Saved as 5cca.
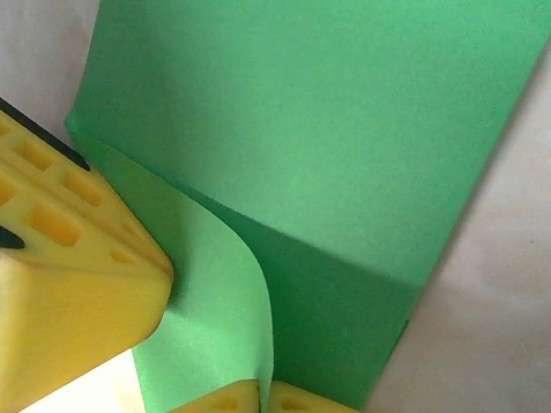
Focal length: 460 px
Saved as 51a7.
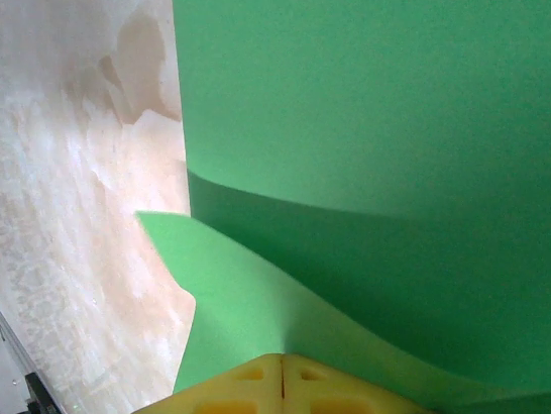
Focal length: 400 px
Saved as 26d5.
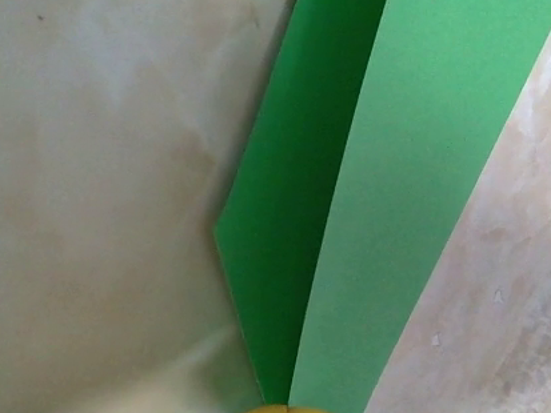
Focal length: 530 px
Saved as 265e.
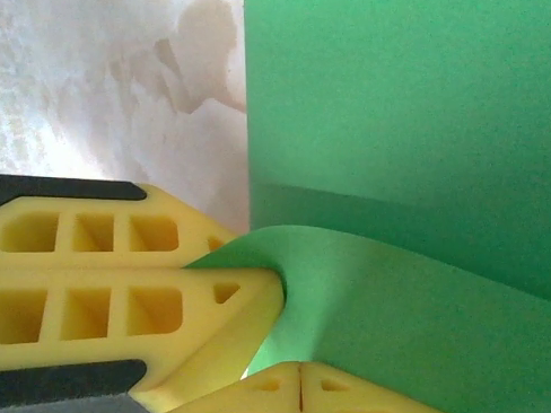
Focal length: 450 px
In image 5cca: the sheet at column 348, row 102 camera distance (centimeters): 8
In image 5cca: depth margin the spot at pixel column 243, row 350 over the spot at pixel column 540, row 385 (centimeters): 2
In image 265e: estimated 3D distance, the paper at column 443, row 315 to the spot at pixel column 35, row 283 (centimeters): 7
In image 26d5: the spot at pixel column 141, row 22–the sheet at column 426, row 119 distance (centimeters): 8
